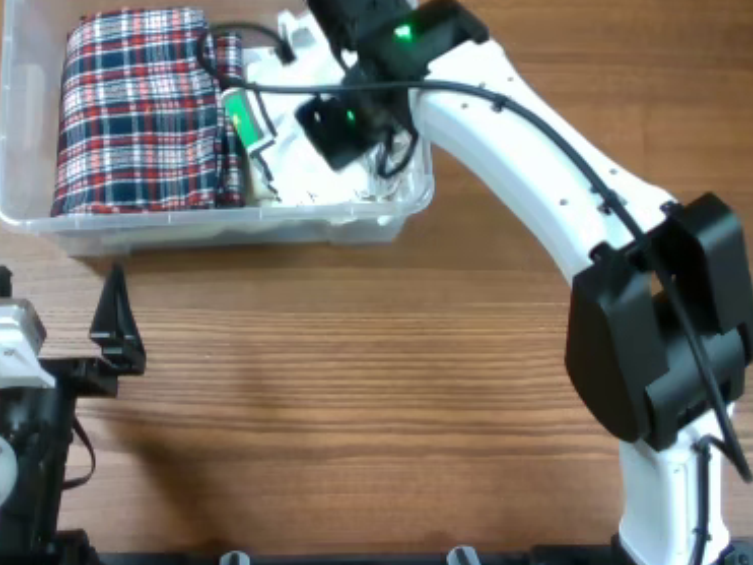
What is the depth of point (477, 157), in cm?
57.4
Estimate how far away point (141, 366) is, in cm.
73.1
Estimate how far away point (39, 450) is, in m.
0.670
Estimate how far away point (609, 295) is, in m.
0.469
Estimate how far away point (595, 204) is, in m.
0.504
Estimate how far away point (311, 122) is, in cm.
76.5
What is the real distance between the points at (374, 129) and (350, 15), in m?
0.111
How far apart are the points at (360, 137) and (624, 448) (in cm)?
32.4
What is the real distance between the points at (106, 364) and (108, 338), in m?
0.051
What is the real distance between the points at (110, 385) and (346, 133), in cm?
27.8
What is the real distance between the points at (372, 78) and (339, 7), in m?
0.088
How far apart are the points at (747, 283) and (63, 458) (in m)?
0.482
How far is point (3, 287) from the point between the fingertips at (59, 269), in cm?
5.0
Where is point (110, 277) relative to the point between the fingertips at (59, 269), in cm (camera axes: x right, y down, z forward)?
4.7, 0.6, -2.6
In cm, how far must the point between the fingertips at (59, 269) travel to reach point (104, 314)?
7.9
